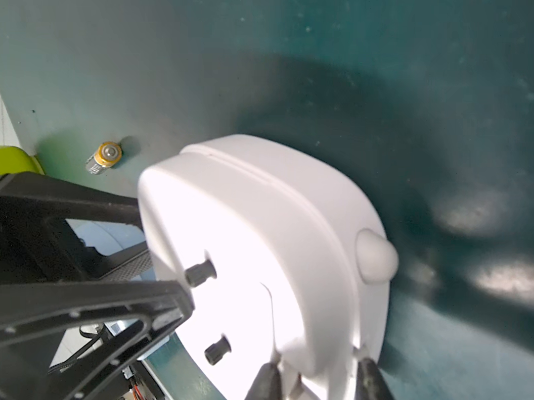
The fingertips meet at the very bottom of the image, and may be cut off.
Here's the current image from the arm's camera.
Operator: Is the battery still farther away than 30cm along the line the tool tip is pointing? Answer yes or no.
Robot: No.
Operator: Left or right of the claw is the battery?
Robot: left
